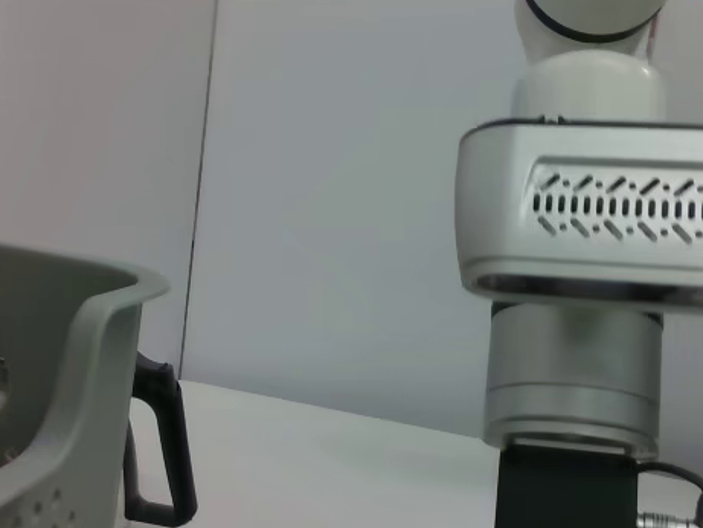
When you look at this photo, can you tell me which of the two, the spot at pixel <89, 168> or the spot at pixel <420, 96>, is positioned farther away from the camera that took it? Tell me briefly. It's the spot at pixel <420, 96>.
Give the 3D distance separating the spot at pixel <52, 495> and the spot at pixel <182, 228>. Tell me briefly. Just about 64.4 centimetres.
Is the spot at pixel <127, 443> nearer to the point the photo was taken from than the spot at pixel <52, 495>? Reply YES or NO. NO.
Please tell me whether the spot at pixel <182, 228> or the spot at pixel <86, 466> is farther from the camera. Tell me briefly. It's the spot at pixel <182, 228>.
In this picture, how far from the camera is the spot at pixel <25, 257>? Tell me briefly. Roughly 33.0 centimetres from the viewpoint.
